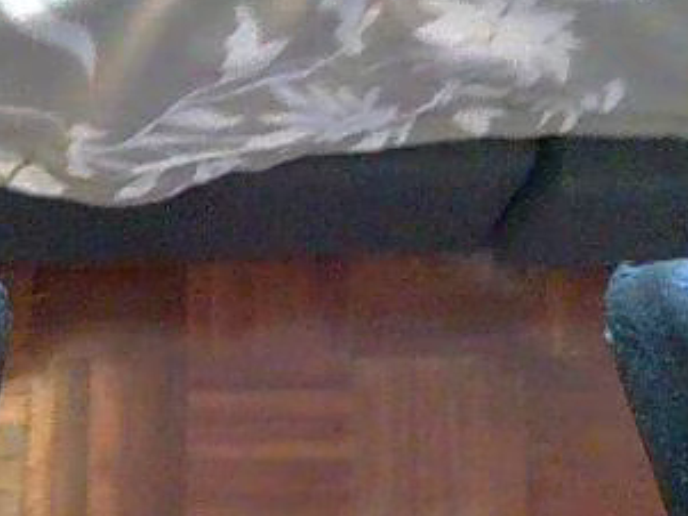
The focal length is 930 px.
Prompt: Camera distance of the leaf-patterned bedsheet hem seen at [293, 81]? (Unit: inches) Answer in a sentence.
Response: Looking through the camera, the leaf-patterned bedsheet hem seen at [293, 81] is about 15 inches away.

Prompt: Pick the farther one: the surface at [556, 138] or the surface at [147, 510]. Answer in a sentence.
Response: From the camera's viewpoint, the farther of the surface at [556, 138] and the surface at [147, 510] is the surface at [147, 510].

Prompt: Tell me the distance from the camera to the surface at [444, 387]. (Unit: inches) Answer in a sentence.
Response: The range from the camera to the surface at [444, 387] is 28 inches.

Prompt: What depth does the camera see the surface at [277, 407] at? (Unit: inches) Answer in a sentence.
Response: The surface at [277, 407] lies at roughly 28 inches from the camera.

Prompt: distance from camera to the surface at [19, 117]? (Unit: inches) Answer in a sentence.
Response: Looking through the camera, the surface at [19, 117] is about 15 inches away.

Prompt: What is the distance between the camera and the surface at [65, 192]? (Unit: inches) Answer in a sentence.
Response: From the lens, the surface at [65, 192] is about 18 inches away.

